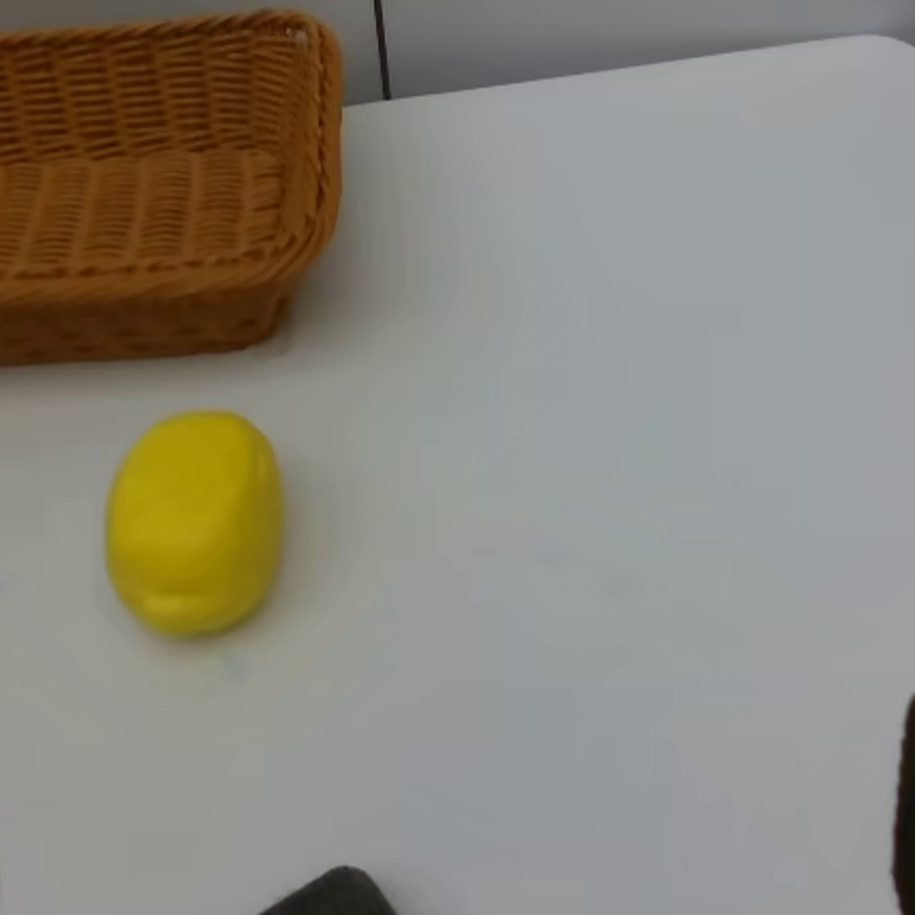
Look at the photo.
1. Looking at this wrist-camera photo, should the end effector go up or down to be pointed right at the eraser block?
Down
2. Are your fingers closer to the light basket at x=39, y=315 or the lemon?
The lemon
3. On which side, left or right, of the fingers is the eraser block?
Left
